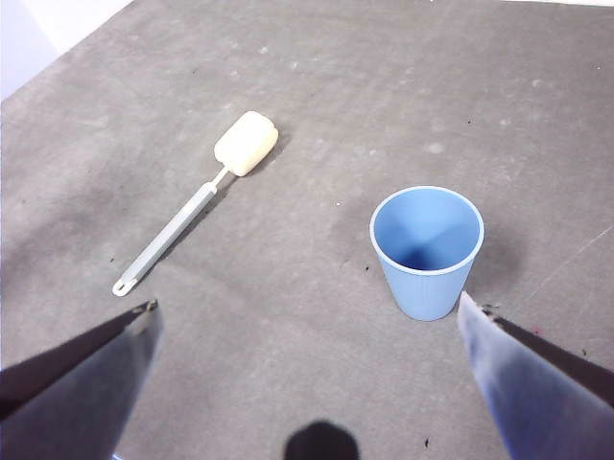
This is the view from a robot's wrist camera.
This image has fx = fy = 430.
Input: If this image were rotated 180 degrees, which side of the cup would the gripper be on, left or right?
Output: right
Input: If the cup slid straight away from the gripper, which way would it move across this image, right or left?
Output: right
